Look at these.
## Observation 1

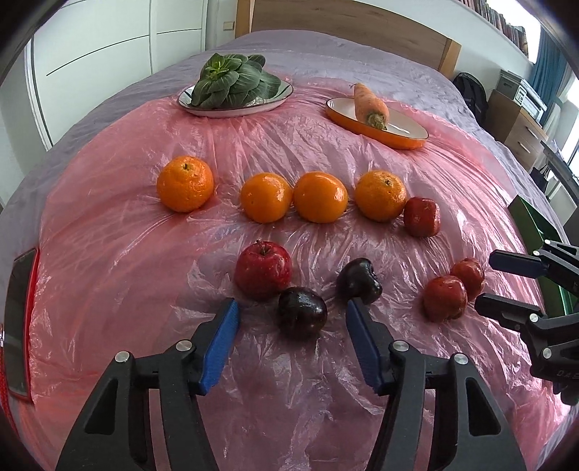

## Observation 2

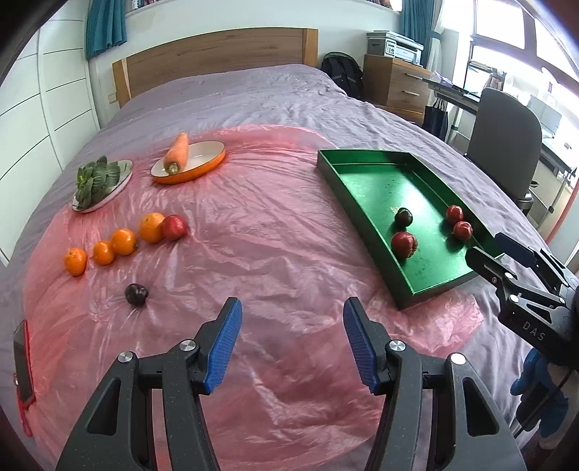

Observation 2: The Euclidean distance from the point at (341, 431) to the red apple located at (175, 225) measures 29.1cm.
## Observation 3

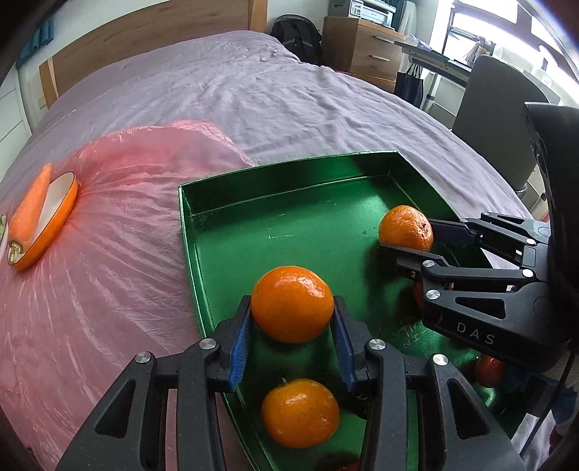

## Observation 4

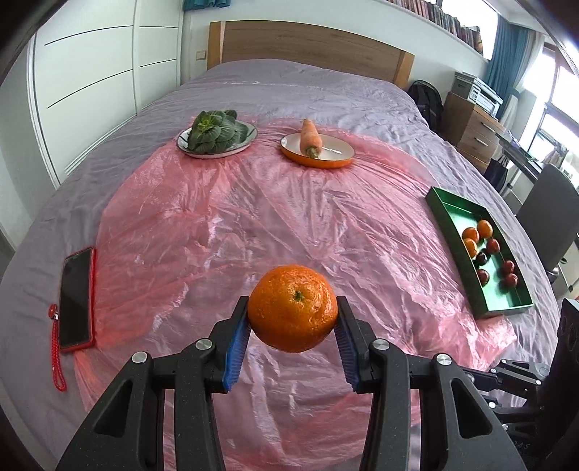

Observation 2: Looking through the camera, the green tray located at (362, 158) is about 40.4cm away.
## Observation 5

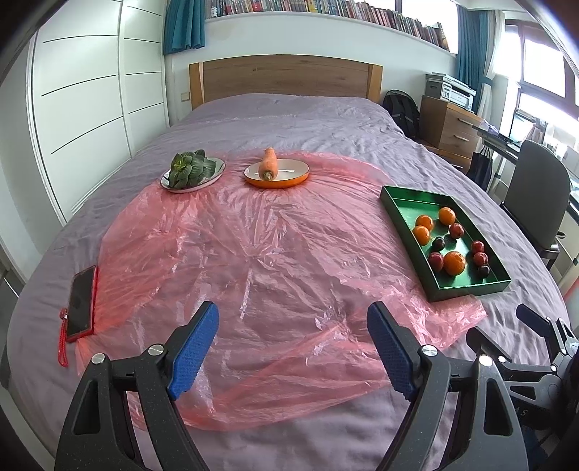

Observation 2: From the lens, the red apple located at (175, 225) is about 26.1cm away.
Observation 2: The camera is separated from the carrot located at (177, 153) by 37.0cm.
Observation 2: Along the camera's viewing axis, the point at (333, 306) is 20.4cm out.
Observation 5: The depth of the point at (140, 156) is 72.4cm.
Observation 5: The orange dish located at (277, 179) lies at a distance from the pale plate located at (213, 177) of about 16.4cm.
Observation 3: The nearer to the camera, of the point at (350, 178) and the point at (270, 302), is the point at (270, 302).
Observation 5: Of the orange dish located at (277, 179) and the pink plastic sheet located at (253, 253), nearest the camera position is the pink plastic sheet.
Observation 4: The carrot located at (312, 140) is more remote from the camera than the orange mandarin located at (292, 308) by 32.9cm.
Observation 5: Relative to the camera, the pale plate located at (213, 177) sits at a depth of 53.1cm.
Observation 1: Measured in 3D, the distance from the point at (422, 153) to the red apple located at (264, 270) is 29.1cm.
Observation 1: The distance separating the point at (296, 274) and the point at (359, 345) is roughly 5.9cm.
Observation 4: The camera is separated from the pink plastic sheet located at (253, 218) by 30.8cm.
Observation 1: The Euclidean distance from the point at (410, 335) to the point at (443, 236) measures 9.7cm.
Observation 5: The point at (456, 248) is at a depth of 37.1cm.
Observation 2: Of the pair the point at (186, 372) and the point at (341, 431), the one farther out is the point at (341, 431).
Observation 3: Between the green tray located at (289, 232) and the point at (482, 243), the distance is 15.3cm.
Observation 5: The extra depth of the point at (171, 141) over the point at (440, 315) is 59.9cm.
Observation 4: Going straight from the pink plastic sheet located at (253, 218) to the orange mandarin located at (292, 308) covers 23.0cm.
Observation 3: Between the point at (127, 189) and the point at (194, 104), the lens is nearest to the point at (127, 189).
